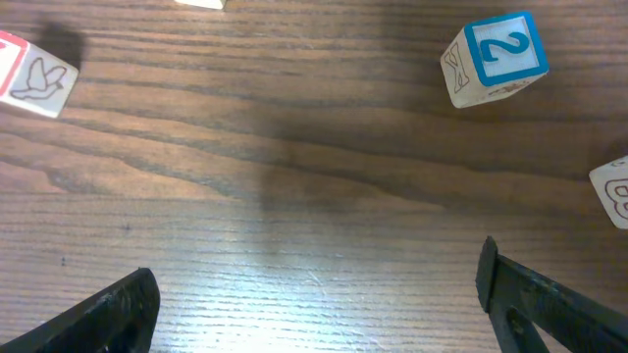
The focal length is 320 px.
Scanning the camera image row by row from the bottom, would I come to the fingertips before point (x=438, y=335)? no
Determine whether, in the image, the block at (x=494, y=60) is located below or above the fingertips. above
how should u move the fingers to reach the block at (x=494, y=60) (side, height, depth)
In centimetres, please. right by 7.8, then up by 6.0, then forward by 7.2
